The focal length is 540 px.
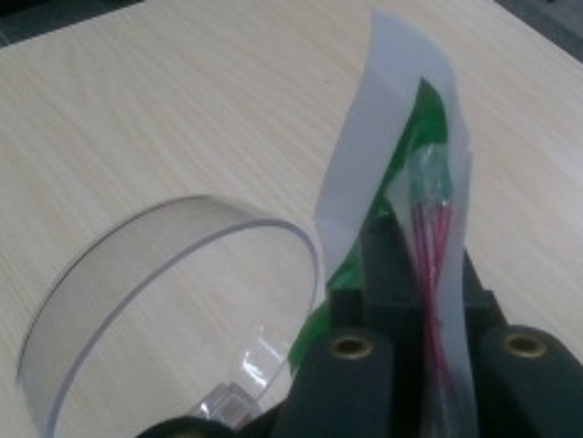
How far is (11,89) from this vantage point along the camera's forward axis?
383 mm

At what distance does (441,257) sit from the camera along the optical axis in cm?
8.3

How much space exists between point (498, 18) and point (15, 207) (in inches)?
16.07

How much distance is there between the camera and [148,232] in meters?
0.116

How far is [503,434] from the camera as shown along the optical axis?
2.36 inches

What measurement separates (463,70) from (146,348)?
315 millimetres

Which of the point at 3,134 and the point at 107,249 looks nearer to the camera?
the point at 107,249

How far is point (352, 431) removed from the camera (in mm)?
56

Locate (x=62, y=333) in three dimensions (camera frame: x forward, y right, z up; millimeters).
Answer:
(107, -43, -22)

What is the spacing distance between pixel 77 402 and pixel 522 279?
0.833 ft

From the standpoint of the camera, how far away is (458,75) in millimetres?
417

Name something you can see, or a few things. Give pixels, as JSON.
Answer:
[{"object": "thin clear sachet", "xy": [424, 173]}]

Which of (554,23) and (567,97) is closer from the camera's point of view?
(567,97)

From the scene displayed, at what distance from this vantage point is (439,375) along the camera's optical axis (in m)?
0.072

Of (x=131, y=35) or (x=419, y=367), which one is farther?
(x=131, y=35)

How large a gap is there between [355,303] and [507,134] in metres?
0.342

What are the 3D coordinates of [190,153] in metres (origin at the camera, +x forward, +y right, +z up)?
(0.359, -0.064, 0.042)

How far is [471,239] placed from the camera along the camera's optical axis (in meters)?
0.330
